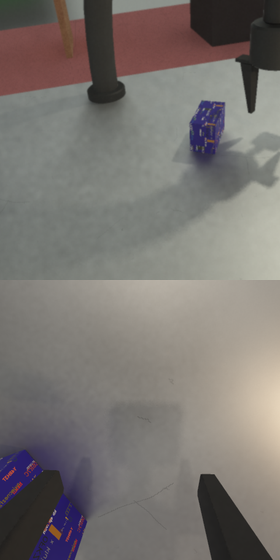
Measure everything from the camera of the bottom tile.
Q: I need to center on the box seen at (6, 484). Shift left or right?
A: Left.
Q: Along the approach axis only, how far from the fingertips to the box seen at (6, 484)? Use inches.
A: 0.6 inches.
